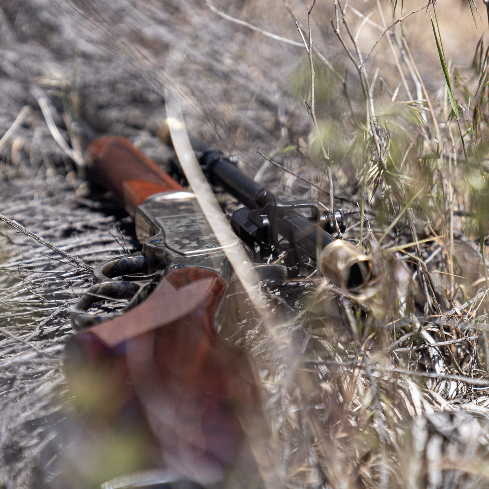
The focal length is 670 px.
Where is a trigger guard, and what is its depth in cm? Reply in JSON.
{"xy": [109, 294], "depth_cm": 45.1}
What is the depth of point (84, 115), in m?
0.763
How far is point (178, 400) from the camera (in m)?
0.380
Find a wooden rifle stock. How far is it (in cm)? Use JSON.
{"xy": [127, 171], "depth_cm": 64.2}
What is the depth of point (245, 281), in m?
0.460
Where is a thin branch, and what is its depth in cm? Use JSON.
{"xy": [389, 29], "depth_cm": 49.3}
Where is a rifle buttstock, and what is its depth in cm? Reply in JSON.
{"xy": [169, 374], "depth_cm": 38.8}
